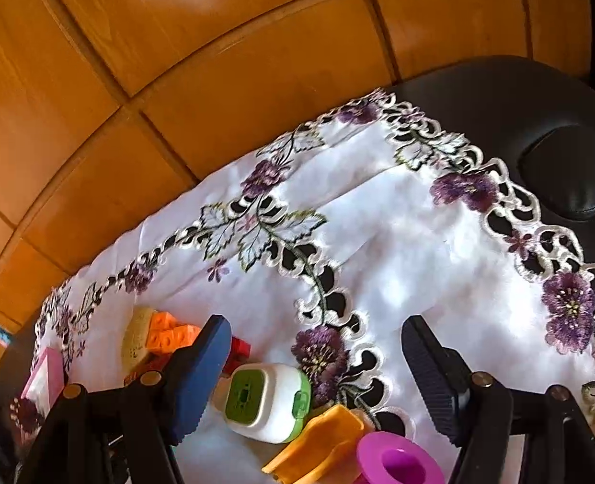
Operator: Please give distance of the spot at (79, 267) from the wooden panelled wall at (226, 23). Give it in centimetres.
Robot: 55.7 cm
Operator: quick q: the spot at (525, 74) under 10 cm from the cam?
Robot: No
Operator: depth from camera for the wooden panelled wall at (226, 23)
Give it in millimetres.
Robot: 314 mm
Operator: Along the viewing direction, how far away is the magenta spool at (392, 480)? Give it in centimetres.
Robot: 9.9 cm
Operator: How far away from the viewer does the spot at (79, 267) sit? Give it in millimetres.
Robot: 517 mm
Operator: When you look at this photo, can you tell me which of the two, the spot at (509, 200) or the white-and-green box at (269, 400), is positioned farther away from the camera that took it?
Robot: The spot at (509, 200)
